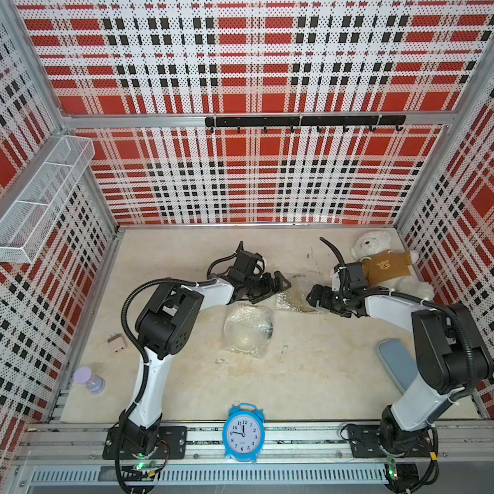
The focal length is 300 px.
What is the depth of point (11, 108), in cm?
74.3
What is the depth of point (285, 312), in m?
0.976
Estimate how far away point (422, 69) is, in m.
0.825
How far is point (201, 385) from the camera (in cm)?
84.3
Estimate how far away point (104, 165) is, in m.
1.053
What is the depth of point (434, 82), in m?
0.854
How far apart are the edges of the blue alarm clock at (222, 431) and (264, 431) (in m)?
0.103
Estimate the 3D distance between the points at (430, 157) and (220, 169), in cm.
72.3
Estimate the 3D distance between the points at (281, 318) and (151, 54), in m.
0.834
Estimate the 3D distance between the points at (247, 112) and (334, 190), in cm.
46.1
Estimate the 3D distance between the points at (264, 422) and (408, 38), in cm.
105.1
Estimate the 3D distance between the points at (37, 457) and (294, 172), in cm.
111.4
